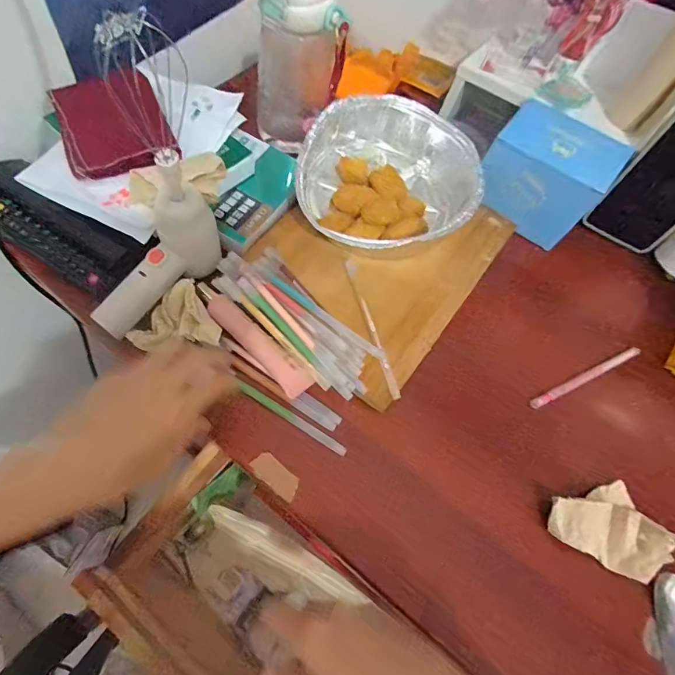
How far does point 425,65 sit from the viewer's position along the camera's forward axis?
1.969 ft

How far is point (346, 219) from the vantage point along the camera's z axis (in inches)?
18.10

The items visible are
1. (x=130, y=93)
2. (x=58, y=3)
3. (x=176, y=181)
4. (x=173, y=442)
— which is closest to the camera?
(x=173, y=442)

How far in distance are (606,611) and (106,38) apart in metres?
0.721

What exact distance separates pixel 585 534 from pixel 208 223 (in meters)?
0.410

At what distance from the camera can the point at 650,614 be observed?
1.170 feet

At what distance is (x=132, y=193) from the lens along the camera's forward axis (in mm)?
392

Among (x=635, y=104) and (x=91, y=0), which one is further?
(x=635, y=104)

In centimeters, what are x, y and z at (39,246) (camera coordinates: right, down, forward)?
(-30.3, -9.3, 39.0)

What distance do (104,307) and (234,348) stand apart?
0.124m

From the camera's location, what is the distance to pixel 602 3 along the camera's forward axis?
477 mm

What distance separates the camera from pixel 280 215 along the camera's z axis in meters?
0.459

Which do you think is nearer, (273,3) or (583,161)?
(273,3)

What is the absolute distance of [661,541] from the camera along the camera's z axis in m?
0.364

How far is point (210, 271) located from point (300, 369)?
134 millimetres

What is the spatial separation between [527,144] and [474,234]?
0.312 ft

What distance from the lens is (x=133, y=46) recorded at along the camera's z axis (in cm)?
46.8

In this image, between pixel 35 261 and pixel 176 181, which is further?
pixel 35 261

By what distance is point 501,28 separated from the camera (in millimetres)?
540

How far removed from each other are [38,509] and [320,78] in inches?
18.61

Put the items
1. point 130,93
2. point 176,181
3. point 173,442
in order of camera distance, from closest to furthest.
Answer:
point 173,442 < point 176,181 < point 130,93

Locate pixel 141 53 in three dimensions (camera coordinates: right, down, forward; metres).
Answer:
(-0.233, -0.331, 0.480)

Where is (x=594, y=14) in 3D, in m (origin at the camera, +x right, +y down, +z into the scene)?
(0.251, -0.324, 0.484)
